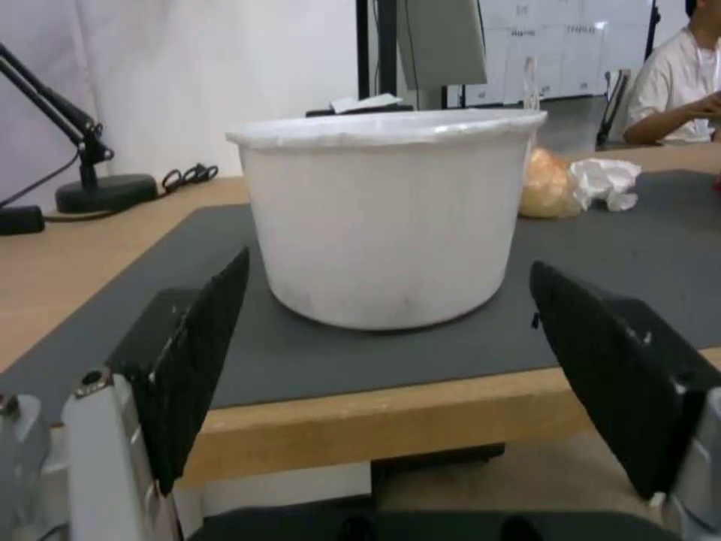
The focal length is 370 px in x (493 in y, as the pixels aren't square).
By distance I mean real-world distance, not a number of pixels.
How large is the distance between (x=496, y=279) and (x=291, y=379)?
0.144 m

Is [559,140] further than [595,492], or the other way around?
[559,140]

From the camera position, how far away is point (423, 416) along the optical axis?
0.185m

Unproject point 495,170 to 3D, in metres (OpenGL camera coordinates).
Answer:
(0.075, 0.042, -0.202)

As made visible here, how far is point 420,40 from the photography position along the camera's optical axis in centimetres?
177.7

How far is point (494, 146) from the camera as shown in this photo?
193 millimetres

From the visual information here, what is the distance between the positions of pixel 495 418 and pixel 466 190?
0.300ft

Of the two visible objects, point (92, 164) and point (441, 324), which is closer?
point (441, 324)

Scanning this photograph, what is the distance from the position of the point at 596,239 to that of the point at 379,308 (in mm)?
260

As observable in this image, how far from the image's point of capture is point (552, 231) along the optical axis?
14.55 inches

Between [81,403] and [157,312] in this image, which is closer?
[81,403]

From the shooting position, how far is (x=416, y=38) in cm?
178.3

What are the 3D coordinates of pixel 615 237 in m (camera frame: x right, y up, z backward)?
(0.249, 0.026, -0.352)

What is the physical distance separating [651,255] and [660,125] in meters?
1.853

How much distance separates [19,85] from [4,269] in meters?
0.300

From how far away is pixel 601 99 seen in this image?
2921mm

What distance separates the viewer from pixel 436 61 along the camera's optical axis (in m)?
1.787

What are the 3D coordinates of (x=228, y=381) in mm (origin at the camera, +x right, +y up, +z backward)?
(-72, -45, -200)

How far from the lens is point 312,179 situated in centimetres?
18.9

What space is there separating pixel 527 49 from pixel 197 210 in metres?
2.865

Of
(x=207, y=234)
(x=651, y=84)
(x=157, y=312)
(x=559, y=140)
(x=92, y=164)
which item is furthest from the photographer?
(x=559, y=140)

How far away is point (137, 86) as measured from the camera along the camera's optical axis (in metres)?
0.752

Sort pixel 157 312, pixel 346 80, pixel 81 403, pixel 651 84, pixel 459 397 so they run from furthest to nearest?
pixel 651 84 > pixel 346 80 > pixel 459 397 > pixel 157 312 > pixel 81 403
